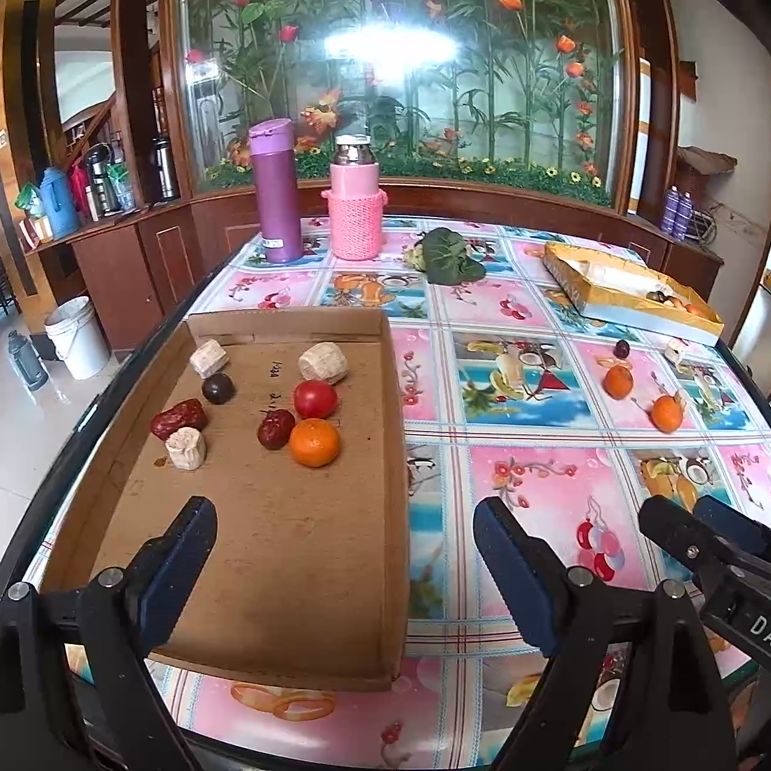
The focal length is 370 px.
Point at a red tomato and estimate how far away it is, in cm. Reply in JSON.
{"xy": [316, 398], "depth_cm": 26.3}
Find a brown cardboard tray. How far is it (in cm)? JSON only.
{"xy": [282, 551], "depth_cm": 20.0}
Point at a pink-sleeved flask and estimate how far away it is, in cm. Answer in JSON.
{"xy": [354, 201], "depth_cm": 44.8}
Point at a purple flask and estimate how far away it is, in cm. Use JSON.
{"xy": [276, 190], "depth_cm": 45.5}
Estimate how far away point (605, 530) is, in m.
0.19
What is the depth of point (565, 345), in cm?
34.3
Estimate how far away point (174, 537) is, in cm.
8.5
